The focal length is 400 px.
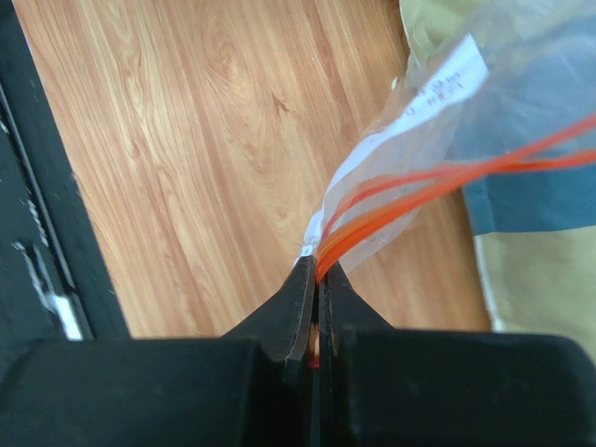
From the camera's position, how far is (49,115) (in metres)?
0.37

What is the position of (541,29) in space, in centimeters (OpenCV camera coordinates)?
(18.9, -15.0, 29.8)

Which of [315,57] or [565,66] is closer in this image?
[565,66]

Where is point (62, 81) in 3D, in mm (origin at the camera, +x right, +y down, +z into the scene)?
(-215, -130, 372)

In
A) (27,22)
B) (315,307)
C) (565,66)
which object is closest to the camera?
(315,307)

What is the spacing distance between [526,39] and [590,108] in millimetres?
73

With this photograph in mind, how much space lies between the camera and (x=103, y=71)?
14.86 inches

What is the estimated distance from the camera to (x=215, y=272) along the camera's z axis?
392mm

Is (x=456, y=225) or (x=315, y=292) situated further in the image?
(x=456, y=225)

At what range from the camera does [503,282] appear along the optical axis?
0.37m

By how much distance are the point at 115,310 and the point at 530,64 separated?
41.5cm

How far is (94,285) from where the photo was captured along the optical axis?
37.7 centimetres

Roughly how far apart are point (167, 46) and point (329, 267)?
34.1 centimetres

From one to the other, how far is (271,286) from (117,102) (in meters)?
0.23

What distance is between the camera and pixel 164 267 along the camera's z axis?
0.38 metres

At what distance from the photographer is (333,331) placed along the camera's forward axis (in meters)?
0.08

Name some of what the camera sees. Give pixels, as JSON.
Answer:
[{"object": "zipper", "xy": [492, 162]}]

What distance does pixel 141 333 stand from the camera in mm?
381
